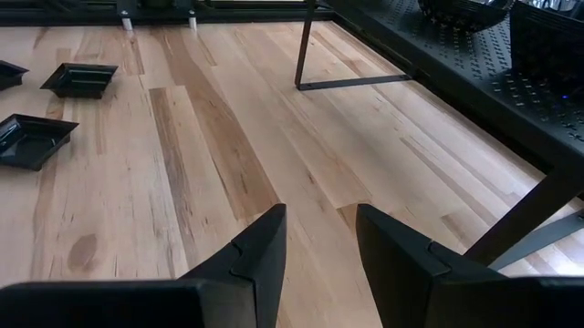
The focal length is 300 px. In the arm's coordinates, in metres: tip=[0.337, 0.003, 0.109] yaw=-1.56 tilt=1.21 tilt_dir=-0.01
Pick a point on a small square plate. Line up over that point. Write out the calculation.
Small square plate: pixel (13, 72)
Where the gripper would land: below the image
Offset right in the image ≈ -0.336 m
Offset up in the image ≈ 0.253 m
Image right, in the arm's axes = (cos(yaw), sin(yaw)) = (cos(-1.56), sin(-1.56)) = (0.011, -1.000)
Image up, in the arm's axes = (-sin(yaw), cos(yaw)) = (1.000, 0.011)
Move = offset right × image right + offset up × image up = -0.336 × (0.011, -1.000) + 0.253 × (1.000, 0.011) = (0.249, 0.339) m
Goal = tip + move = (0.337, 0.003) + (0.249, 0.339) = (0.586, 0.342) m
Distance to move = √(0.249² + 0.339²) = 0.421 m
Lined up already (within 0.02 m)? 0.421 ≥ 0.02, so no
